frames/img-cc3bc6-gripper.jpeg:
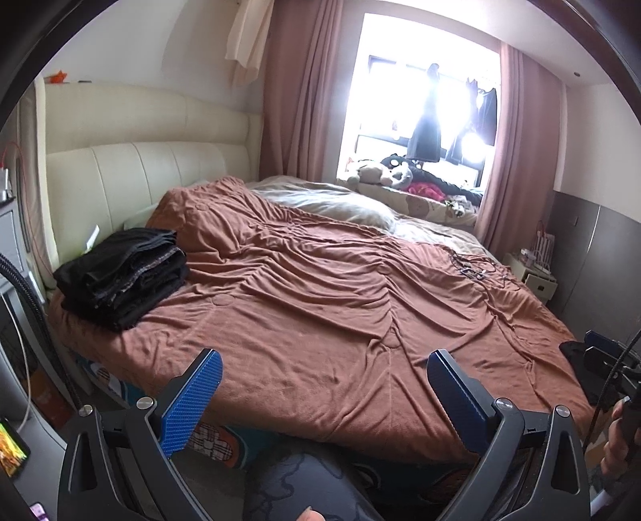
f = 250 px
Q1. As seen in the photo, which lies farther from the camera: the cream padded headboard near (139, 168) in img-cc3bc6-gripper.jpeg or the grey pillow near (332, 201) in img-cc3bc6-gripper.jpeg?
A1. grey pillow

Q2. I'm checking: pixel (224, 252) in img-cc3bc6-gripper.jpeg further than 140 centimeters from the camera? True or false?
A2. false

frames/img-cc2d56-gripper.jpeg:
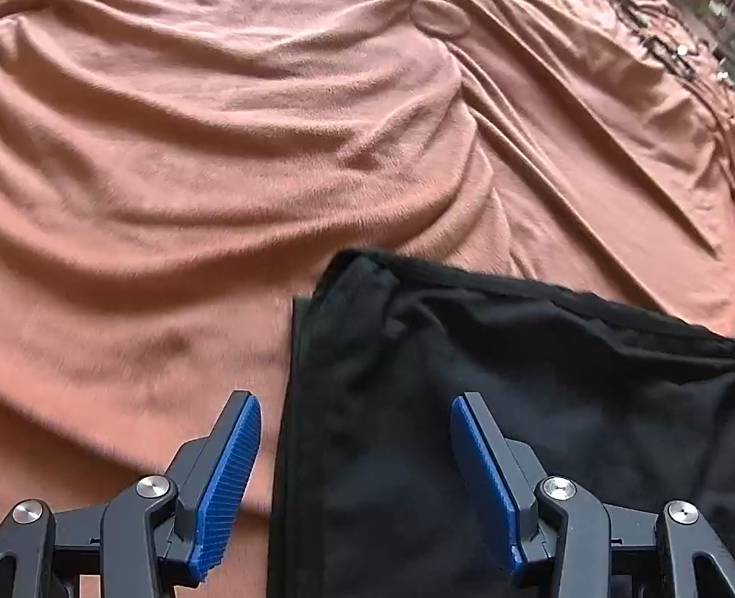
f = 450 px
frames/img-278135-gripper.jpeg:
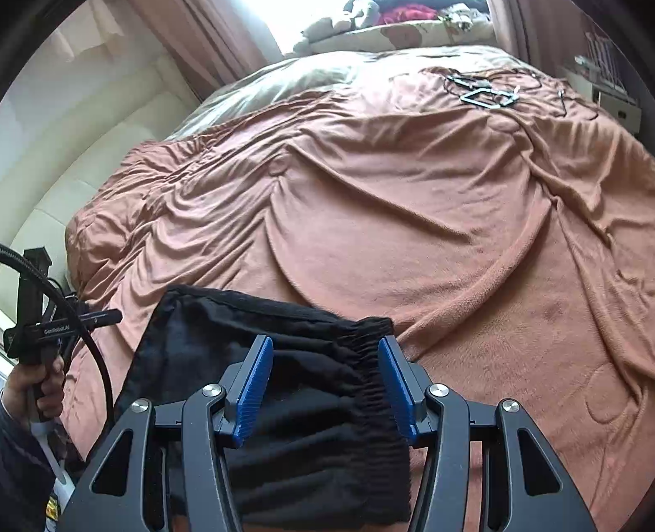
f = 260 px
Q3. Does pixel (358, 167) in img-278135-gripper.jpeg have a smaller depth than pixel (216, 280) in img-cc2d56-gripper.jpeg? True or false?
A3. false

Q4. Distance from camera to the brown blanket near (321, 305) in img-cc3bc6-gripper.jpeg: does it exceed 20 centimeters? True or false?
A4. true

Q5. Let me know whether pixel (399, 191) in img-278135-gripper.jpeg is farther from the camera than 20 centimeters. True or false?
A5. true

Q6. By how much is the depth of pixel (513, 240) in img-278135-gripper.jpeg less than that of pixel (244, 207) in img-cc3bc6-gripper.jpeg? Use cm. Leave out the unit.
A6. 78.8

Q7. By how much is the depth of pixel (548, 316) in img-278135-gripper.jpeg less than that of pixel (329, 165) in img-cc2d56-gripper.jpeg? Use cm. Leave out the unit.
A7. 8.5

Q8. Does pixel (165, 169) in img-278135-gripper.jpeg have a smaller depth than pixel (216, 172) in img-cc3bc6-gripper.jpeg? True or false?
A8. true

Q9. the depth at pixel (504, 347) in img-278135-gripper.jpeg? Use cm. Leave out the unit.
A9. 16.3

